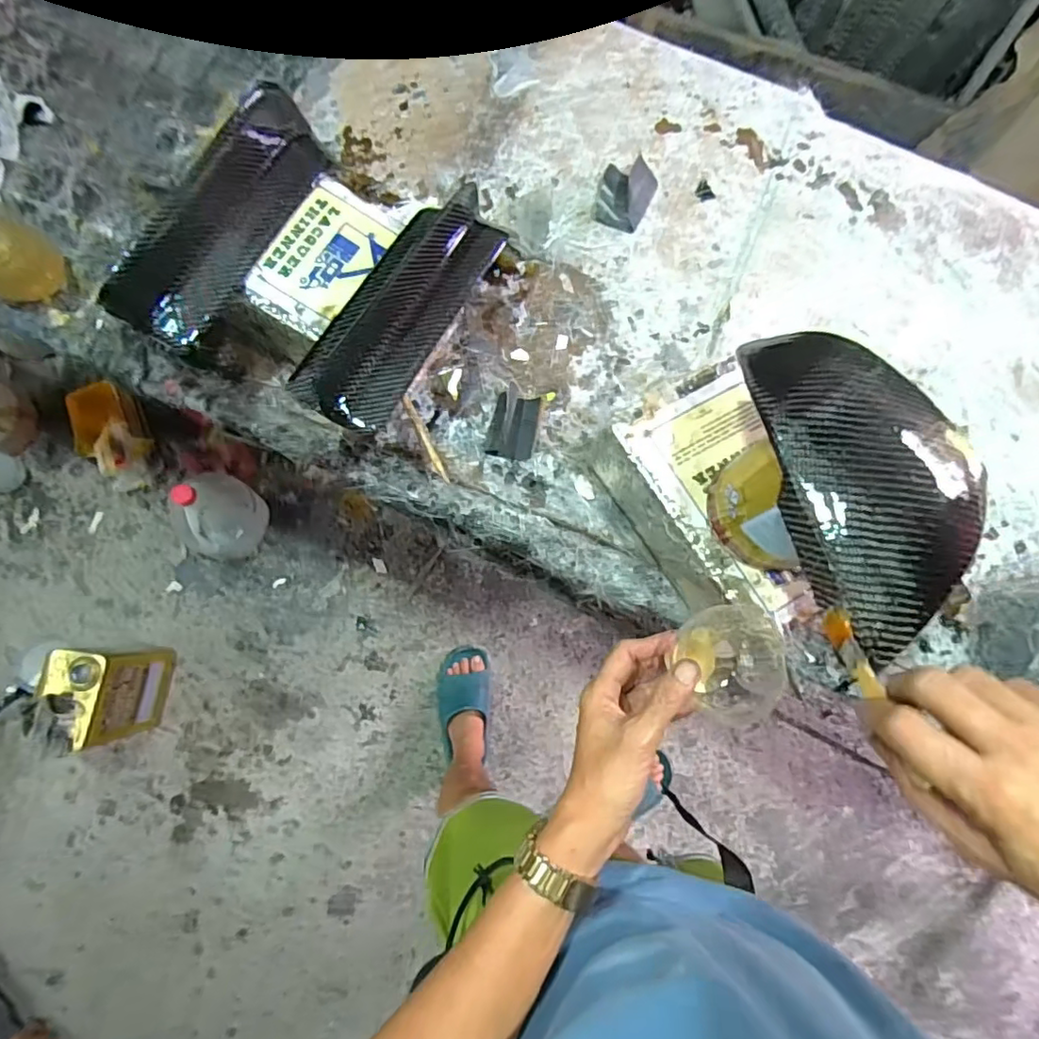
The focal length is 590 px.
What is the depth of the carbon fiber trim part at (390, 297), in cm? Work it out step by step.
Opposite edges: (472, 183), (312, 410)
Physical size ≈ 26.1 cm
Size in the image = √((472 − 312)² + (410 − 183)²) = 278 px
Depth = focal length × physical size ÷ size in the image = 590 × 26.1 ÷ 278 = 55.4 cm
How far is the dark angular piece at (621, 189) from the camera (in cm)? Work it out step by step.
Opposite edges: (640, 155), (609, 227)
Physical size ≈ 9.4 cm
Size in the image = √((640 − 609)² + (227 − 155)²) = 78 px
Depth = focal length × physical size ÷ size in the image = 590 × 9.4 ÷ 78 = 71.1 cm
